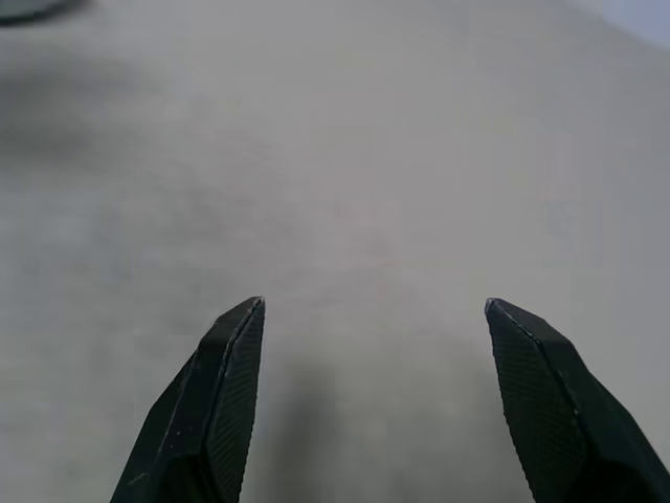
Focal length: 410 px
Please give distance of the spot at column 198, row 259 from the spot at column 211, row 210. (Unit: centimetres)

The distance is about 2.8 cm.

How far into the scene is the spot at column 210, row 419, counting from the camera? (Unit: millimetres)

Somewhere near 65 mm.

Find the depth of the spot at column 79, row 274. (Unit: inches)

6.0 in.

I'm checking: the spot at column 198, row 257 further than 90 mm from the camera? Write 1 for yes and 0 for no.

1

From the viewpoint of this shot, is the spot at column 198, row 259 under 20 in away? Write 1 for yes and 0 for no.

1

